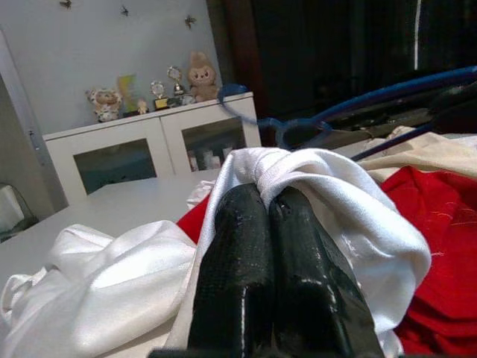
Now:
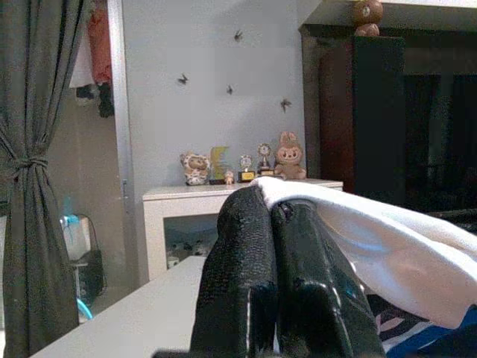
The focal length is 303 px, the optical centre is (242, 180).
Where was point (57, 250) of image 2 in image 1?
out of view
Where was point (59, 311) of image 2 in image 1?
out of view
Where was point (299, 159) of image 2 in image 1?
[213, 79]
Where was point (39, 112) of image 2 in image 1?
out of view
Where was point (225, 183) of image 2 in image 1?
[139, 113]
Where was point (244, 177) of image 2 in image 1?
[158, 105]
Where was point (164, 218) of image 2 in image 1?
[74, 156]
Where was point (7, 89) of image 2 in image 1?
out of view
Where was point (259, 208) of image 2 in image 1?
on the gripper
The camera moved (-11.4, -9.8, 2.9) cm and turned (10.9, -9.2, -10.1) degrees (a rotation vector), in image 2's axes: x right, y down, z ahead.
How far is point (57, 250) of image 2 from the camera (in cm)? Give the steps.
Same point in image 1: out of view, so can't triangulate
Depth by eye ~ 113.4 cm
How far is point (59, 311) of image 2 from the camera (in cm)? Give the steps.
Same point in image 1: out of view, so can't triangulate
Depth by eye ~ 111.4 cm
